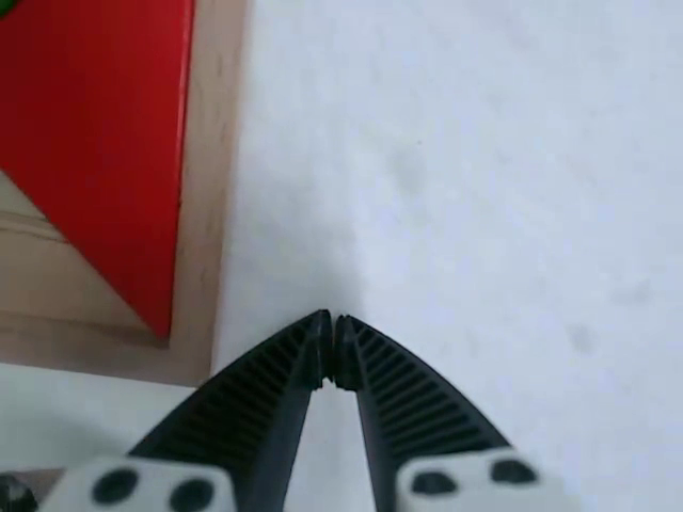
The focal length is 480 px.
I need to know: is the surface at 194,414 over 5 cm from the camera? Write 1 for yes and 0 for no.
Answer:
1
I need to know: is the red triangle at 97,140 over 5 cm from the camera? Write 1 for yes and 0 for no.
Answer:
1
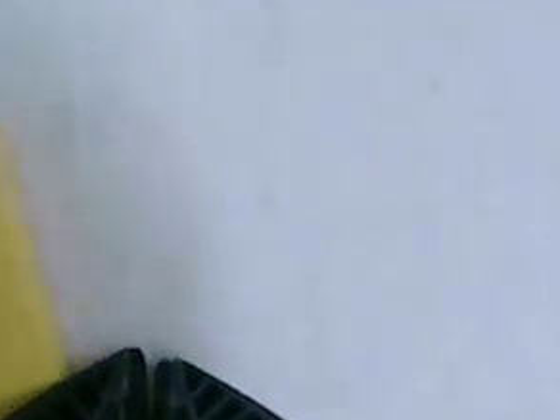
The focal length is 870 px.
I need to know: is the surface at 240,119 over 30 cm from the camera? Write 1 for yes and 0 for no.
Answer:
0
I need to know: is the surface at 152,46 over 30 cm from the camera? Write 1 for yes and 0 for no.
Answer:
0
